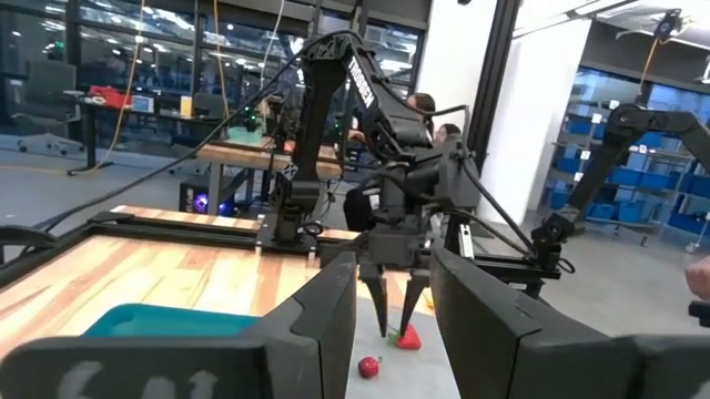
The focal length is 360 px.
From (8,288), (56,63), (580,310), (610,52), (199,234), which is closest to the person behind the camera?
(8,288)

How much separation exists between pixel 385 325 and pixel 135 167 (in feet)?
14.657

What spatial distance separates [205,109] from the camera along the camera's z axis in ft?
11.488

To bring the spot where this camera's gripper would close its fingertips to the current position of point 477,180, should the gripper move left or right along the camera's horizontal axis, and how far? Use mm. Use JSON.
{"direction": "right", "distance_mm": 128}

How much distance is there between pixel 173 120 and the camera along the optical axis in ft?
11.328

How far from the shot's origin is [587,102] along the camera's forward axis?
4.808m

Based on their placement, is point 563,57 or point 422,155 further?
point 563,57

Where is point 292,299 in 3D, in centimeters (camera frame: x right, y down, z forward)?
(-1.3, 2.0, 7.3)

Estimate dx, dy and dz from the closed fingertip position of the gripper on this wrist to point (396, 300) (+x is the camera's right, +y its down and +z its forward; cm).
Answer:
(5.5, 15.0, 51.0)

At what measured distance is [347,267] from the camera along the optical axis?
0.091 meters

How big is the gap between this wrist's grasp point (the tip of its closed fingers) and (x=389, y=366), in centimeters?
38.7

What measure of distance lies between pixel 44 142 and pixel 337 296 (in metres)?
4.975

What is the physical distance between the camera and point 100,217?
2.319 ft

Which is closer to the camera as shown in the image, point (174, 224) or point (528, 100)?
point (174, 224)

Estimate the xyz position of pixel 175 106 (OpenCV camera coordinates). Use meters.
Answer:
(-1.834, -0.964, 3.576)

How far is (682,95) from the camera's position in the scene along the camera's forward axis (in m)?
4.795

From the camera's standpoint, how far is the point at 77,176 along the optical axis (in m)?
3.538

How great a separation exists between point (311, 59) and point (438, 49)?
4176 millimetres

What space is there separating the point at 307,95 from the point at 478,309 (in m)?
0.627

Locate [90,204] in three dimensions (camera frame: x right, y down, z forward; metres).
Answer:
(-2.037, 0.011, 2.697)

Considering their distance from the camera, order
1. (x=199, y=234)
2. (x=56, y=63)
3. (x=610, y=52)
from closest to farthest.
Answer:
(x=199, y=234) → (x=56, y=63) → (x=610, y=52)

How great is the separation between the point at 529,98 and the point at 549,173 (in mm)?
1299

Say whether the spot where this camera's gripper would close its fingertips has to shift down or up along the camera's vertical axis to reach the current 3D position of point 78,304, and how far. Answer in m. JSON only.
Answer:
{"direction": "down", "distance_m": 0.115}

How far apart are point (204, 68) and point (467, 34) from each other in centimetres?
306.2

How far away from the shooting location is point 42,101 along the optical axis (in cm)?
360.4

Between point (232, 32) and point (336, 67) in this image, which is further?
point (232, 32)

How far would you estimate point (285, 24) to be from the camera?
160.14 inches
